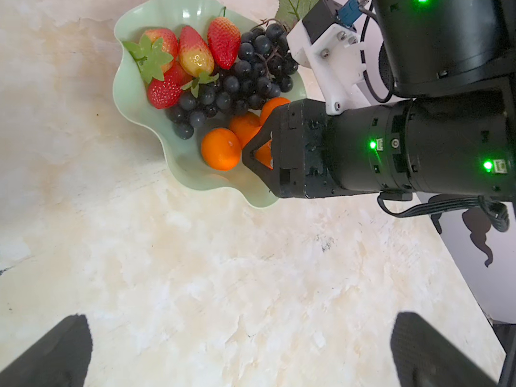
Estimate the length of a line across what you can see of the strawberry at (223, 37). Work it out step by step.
Physical span ≈ 5.1 cm
Edges: (217, 63), (228, 19)
Span in the image = √((228 - 217)² + (63 - 19)²) = 45 px
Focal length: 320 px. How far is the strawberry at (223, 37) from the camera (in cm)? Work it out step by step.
Depth = focal length · physical span / span in the image = 320 · 5.1 / 45 = 36.3 cm
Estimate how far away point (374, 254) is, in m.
0.435
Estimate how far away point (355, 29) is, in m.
0.257
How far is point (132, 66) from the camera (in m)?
0.277
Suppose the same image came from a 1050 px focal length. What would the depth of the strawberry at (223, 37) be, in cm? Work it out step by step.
Depth = focal length · physical span / span in the image = 1050 · 5.1 / 45 = 119.0 cm
